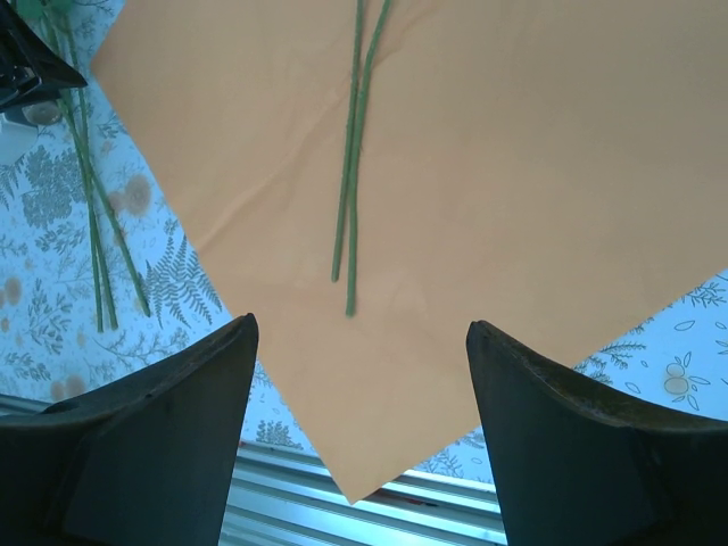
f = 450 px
which farther the point at <571, 21> vs the point at <178, 36> = point at <178, 36>
the point at <652, 92>–the point at <399, 29> distance (metres) = 0.188
camera range to the point at <303, 23> (metres) = 0.391
the point at <658, 353> camera range (metres) = 0.286
measured distance the point at <178, 36> to the point at <658, 353> (metres) = 0.512
